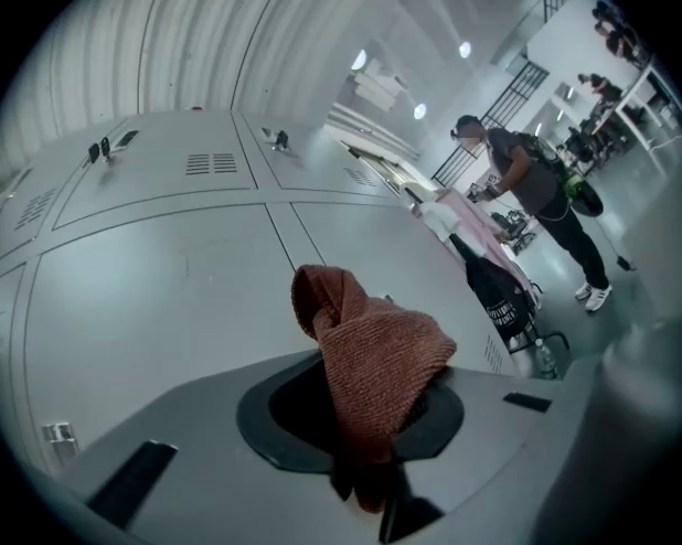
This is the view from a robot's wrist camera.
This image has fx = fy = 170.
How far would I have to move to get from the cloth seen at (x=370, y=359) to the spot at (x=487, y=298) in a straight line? 39.9 in
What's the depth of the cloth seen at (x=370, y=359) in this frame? 2.6 in
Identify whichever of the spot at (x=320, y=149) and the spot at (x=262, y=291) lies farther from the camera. The spot at (x=320, y=149)
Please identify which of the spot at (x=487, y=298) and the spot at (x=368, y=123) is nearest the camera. The spot at (x=487, y=298)
